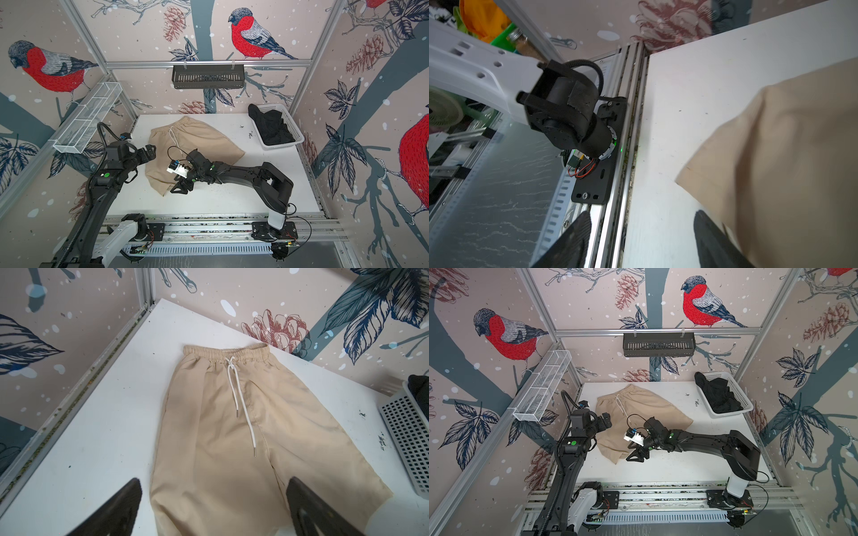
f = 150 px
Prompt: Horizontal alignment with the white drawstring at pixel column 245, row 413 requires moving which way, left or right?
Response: right

